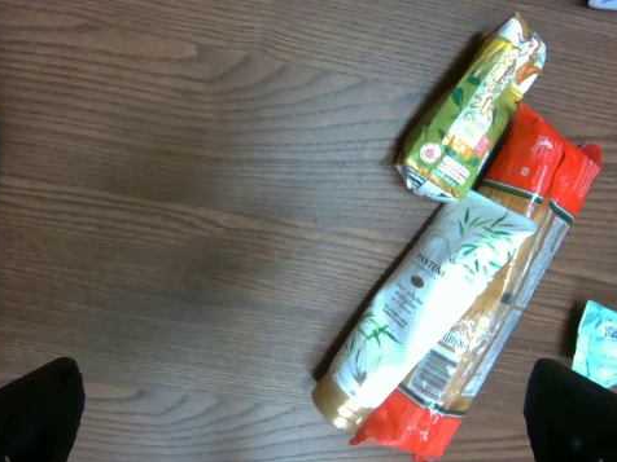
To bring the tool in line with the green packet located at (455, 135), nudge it right.
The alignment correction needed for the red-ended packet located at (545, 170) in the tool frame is 182 mm right and 20 mm down.
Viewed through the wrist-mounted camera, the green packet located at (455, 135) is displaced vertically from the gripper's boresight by 4 mm up.
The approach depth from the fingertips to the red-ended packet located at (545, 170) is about 226 mm.
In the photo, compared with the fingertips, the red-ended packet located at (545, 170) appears higher.
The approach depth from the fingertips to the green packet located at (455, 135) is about 231 mm.
